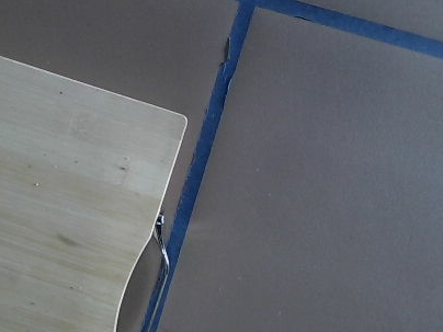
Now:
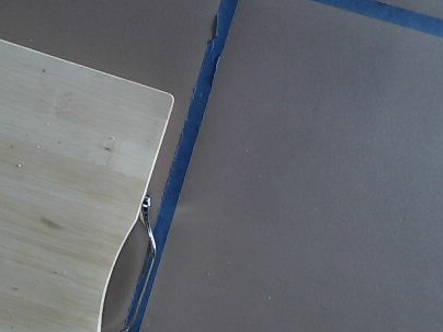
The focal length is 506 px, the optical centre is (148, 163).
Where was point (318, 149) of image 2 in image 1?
[327, 169]
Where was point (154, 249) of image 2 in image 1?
[167, 265]
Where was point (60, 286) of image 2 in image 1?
[76, 301]
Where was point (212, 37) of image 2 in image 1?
[224, 60]
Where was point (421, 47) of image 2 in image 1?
[428, 70]
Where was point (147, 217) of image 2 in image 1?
[160, 234]
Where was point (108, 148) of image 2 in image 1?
[123, 168]
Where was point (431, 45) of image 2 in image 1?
[437, 68]
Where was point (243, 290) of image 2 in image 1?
[254, 306]
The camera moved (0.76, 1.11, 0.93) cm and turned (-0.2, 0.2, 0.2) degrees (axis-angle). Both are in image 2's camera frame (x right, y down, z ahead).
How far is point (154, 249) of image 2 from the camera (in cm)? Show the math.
Match in image 1: (167, 265)
Lens distortion: small
Corrected for the turn = (167, 265) rotated by (0.2, -0.2, -0.2) degrees = (166, 263)
Disparity in y = 263 − 249 = 14 px
Pixels from centre = 263 − 163 = 100 px
Depth = (focal length × move down − pixels from centre × move ahead) ÷ disparity = (506 × 1.11 − 100 × 0.93) ÷ 14 = (561.66 − 93) ÷ 14 = 468.66 ÷ 14 = 33.5 cm
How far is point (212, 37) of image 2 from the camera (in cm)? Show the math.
Match in image 1: (224, 60)
Lens distortion: small
Corrected for the turn = (224, 60) rotated by (0.2, -0.2, -0.2) degrees = (222, 58)
Disparity in y = 58 − 37 = 21 px
Pixels from centre = 58 − 163 = -105 px
Depth = (focal length × move down − pixels from centre × move ahead) ÷ disparity = (506 × 1.11 − (-105) × 0.93) ÷ 21 = (561.66 − (-97.65)) ÷ 21 = 659.31 ÷ 21 = 31.4 cm
